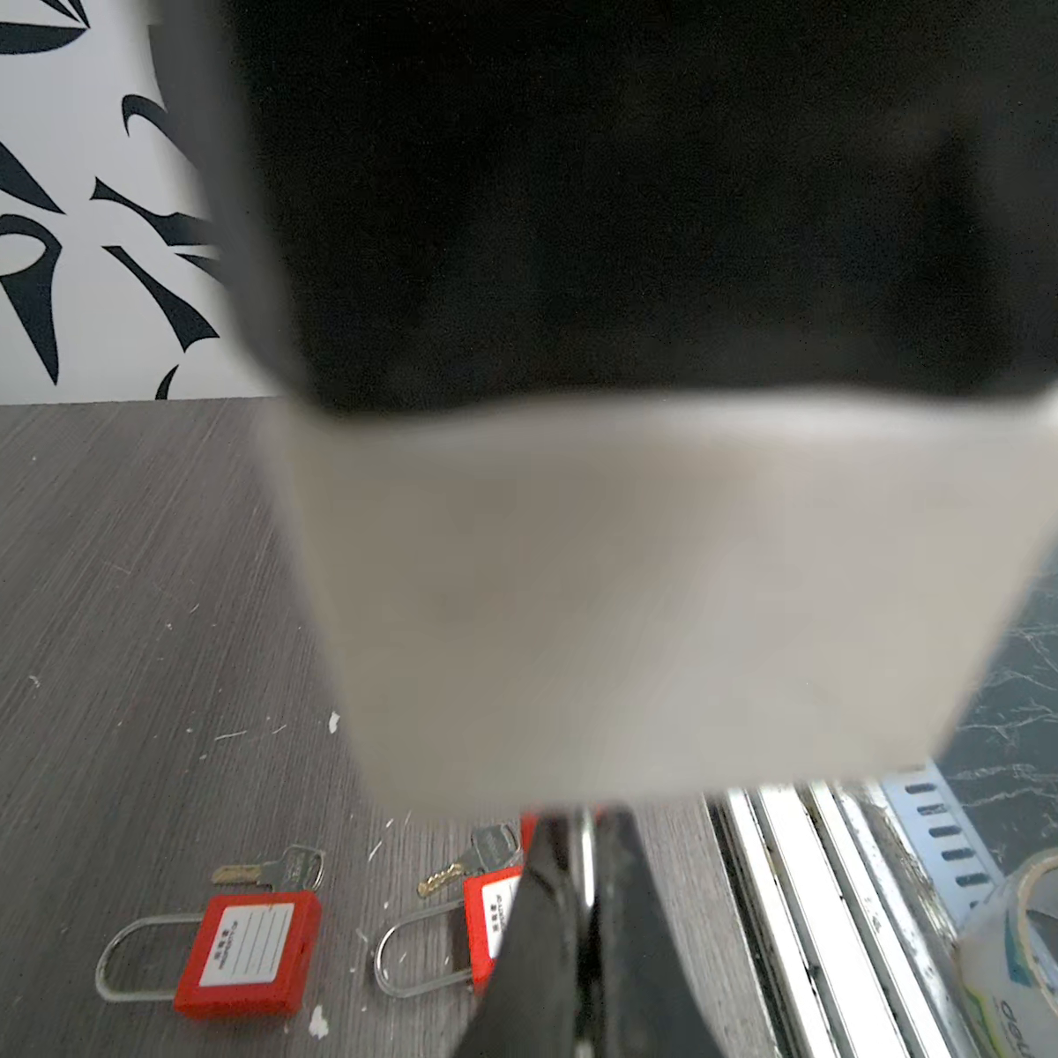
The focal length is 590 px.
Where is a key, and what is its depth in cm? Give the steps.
Position in the image: (291, 872)
Opposite edges: (219, 868), (322, 868)
Apparent size = 322 - 219 = 103 px
Actual size ≈ 5.0 cm
Distance = focal length × actual size / apparent size = 590 × 5.0 / 103 = 28.6 cm
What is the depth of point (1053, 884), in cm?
26.9
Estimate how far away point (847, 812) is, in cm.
32.2
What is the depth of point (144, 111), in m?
0.524
